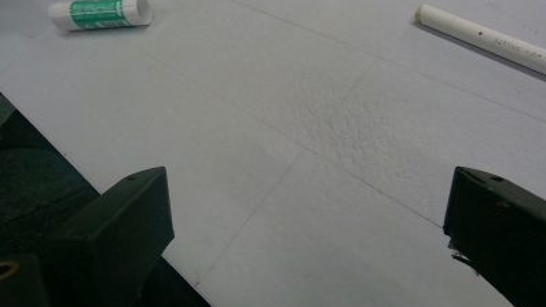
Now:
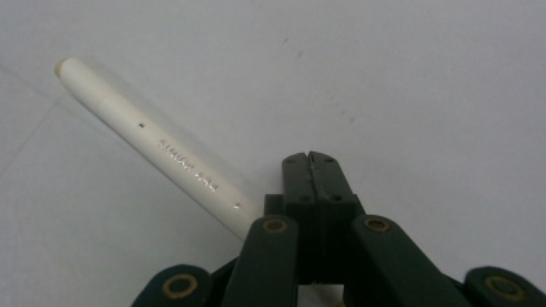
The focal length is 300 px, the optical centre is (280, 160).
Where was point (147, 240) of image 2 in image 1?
[459, 122]
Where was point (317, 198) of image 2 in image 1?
out of view
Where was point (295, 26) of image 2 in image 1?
[528, 18]
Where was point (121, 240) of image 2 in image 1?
[441, 122]
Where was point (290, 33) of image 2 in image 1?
[527, 22]
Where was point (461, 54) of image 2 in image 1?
out of view
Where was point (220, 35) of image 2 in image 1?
[479, 24]
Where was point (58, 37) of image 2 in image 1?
[372, 27]
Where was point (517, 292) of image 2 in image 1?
on the gripper
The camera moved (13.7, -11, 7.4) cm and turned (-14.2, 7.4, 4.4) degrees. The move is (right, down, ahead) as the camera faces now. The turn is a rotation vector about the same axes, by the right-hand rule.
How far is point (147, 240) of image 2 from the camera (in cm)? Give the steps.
In image 1: (459, 122)
Lens distortion: small
With the camera's turn undone = (459, 122) rotated by (14.2, -7.4, -4.4) degrees = (414, 35)
Shift in x = 414 − 147 = 267 px
Pixels from centre = 414 − 280 = 134 px
Depth = (focal length × move right − pixels from centre × move ahead) ÷ shift = (300 × 13.7 − 134 × 7.4) ÷ 267 = (4110 − 991.6) ÷ 267 = 3118.4 ÷ 267 = 11.7 cm
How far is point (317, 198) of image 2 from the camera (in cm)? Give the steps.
In image 1: out of view, so can't triangulate
Depth by eye ≈ 7.7 cm
